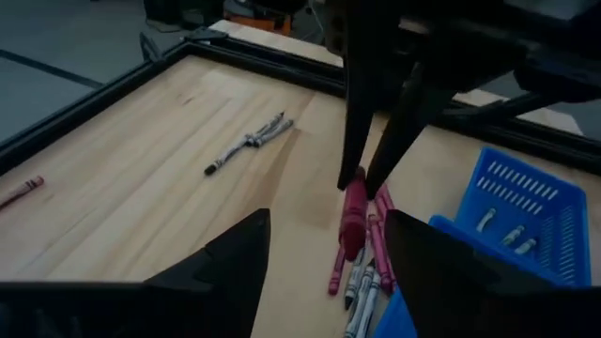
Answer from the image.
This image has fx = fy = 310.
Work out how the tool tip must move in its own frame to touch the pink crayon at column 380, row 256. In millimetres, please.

In the tool frame, the pink crayon at column 380, row 256 is offset from the fingertips by 67 millimetres right, 128 millimetres down and 159 millimetres forward.

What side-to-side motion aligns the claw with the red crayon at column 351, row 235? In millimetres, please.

Centering the tool tip on the red crayon at column 351, row 235 calls for a sideways translation of 6 millimetres right.

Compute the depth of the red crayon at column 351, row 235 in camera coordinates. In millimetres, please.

From where the picture was taken, the red crayon at column 351, row 235 is about 102 millimetres away.

